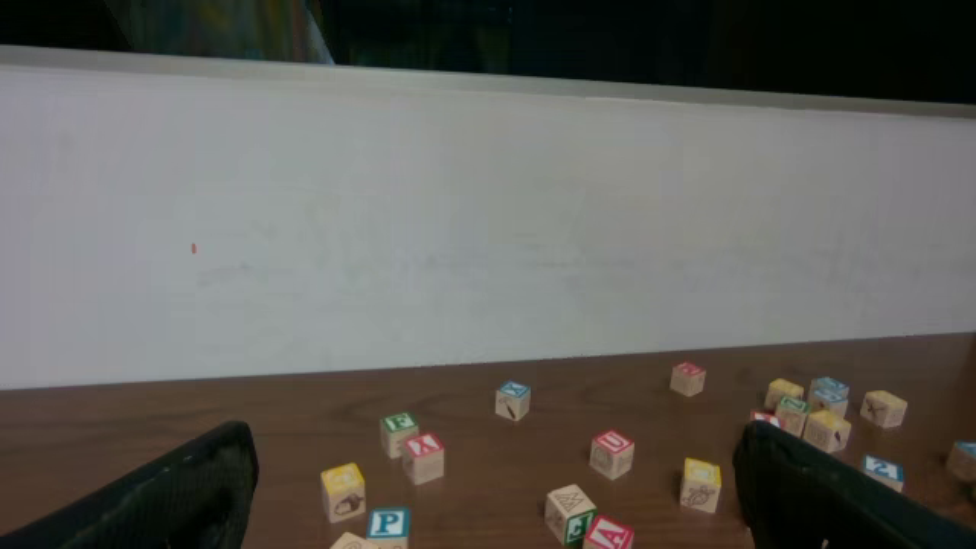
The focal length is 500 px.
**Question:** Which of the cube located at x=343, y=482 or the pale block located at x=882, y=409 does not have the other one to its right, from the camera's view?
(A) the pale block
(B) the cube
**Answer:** (A) the pale block

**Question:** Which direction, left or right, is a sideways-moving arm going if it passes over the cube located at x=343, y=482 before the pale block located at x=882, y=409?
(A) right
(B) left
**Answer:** (A) right

